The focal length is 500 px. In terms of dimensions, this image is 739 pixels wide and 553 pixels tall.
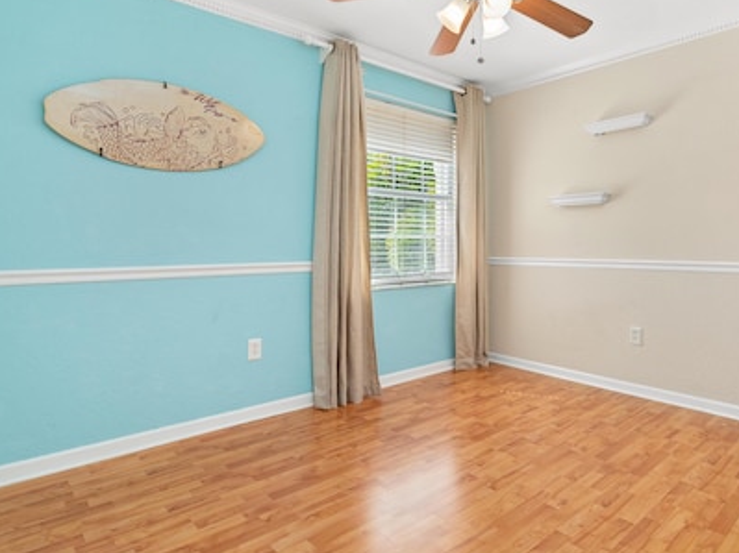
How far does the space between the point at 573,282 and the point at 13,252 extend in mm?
3489

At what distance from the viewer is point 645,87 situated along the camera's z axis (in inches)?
128

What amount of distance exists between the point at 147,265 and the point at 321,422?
1.34 metres

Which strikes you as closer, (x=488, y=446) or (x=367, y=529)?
(x=367, y=529)

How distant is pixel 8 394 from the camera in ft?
8.17

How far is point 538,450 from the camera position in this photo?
8.55 feet

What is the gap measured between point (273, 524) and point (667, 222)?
297 centimetres

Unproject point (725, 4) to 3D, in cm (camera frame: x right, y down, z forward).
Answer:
(209, -159, 263)

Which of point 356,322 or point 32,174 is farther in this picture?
point 356,322

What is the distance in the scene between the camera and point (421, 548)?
1850 mm

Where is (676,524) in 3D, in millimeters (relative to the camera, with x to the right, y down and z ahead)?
(1204, 964, 1885)

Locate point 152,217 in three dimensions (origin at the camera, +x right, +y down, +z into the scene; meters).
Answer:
(-1.13, -0.33, 2.82)

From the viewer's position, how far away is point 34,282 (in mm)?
2528

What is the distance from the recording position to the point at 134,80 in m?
2.70

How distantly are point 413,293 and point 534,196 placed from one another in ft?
4.27

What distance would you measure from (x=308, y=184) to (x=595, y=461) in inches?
92.8

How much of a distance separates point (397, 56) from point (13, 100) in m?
2.37

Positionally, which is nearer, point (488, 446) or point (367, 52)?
point (488, 446)

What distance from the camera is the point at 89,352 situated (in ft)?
8.82

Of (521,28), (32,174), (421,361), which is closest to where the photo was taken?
(32,174)

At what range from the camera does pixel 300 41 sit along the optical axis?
3276 mm

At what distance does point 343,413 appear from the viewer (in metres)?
3.30

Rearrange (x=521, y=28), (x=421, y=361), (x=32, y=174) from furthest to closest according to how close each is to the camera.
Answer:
(x=421, y=361), (x=521, y=28), (x=32, y=174)
